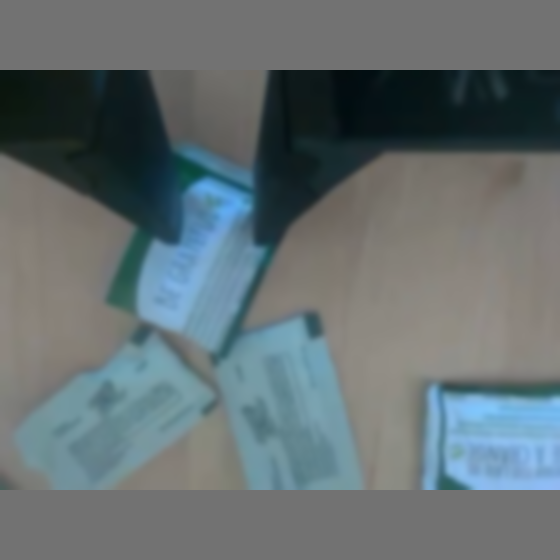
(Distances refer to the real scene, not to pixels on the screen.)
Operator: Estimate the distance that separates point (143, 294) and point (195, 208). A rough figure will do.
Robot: about 3 centimeters
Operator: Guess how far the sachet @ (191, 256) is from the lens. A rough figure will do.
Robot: about 11 centimeters
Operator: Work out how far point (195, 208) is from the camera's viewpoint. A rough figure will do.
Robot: about 11 centimeters
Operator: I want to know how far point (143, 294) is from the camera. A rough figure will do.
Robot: about 11 centimeters
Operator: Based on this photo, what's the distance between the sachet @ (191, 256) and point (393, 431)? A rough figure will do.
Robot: about 8 centimeters
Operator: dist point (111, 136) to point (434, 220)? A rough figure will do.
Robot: about 9 centimeters
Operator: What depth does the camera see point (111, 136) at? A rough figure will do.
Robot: about 6 centimeters
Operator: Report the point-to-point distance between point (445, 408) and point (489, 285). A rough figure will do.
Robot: about 4 centimeters
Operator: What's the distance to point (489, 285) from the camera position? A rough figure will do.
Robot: about 11 centimeters
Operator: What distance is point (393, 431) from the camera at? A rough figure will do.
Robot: about 12 centimeters
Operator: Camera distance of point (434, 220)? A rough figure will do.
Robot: about 11 centimeters
